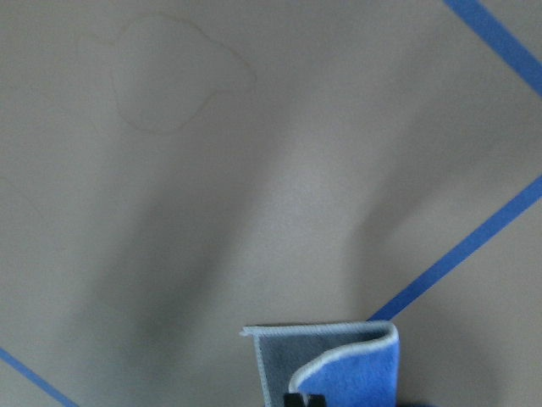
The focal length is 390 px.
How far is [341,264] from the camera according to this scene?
0.244 meters

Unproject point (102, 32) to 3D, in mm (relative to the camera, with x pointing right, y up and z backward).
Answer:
(-97, 96, -222)

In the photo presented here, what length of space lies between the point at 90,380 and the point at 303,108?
0.272 metres

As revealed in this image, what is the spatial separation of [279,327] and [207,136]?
13.5 centimetres

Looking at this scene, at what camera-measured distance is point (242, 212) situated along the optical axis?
0.244 meters

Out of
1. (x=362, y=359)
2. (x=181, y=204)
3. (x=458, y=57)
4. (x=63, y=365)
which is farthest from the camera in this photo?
(x=63, y=365)

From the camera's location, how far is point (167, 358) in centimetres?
29.2

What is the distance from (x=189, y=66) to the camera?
220mm

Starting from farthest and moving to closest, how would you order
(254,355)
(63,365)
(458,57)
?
(63,365) → (254,355) → (458,57)

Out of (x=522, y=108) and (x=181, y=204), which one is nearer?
(x=522, y=108)

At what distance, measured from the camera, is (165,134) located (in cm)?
23.6

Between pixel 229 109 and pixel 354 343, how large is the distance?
16.7 cm

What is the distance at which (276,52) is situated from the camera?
0.689ft

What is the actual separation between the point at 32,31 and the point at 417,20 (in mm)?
216

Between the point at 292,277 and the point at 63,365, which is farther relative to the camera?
the point at 63,365

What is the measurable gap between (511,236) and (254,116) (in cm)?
16.1

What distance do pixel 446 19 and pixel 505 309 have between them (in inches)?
6.65

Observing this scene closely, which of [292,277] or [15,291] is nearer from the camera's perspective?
[292,277]

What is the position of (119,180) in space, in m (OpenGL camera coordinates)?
(-0.098, 0.014, -0.252)

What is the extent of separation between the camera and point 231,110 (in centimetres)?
22.4

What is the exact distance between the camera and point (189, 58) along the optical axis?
8.62 inches

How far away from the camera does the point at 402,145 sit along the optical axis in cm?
21.5

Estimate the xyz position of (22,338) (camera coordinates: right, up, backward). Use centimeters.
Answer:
(-20.0, -10.9, -31.2)
